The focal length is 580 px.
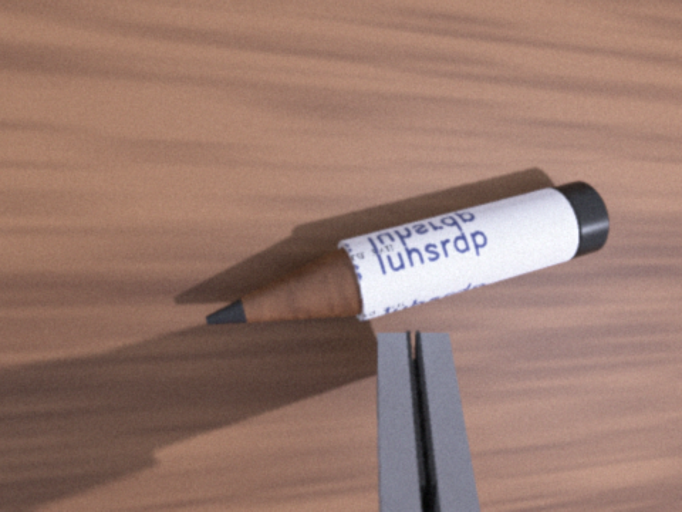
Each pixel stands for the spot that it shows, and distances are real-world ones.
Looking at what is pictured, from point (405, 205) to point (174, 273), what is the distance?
0.06 meters

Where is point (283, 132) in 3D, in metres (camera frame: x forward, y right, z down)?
(0.132, -0.013, -0.028)

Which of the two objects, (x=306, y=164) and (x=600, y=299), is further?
(x=600, y=299)

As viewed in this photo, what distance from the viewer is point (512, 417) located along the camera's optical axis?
0.16 m

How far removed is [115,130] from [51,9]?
25 millimetres

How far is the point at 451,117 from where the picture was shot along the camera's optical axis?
141 mm

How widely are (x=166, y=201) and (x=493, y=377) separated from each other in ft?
0.31

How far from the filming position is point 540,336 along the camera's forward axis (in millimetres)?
158

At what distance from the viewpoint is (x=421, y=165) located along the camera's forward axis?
0.14 meters

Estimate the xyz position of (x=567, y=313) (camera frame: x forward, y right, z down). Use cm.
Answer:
(15.9, 6.3, 1.6)

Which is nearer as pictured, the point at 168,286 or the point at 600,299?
the point at 168,286

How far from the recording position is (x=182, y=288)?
133 mm

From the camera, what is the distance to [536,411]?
161 millimetres

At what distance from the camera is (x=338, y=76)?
0.13 m

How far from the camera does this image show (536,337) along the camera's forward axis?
15.7 cm
